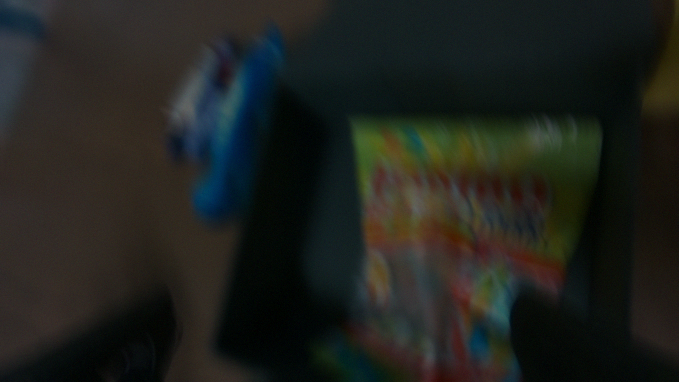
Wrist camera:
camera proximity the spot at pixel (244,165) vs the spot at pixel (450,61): spot at pixel (450,61)
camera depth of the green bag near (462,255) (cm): 21
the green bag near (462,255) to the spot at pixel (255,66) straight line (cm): 23
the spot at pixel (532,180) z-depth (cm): 20
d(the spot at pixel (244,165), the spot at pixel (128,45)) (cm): 36
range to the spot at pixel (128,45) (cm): 51
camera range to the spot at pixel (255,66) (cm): 30
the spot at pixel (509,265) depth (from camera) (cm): 20
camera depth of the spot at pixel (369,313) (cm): 22
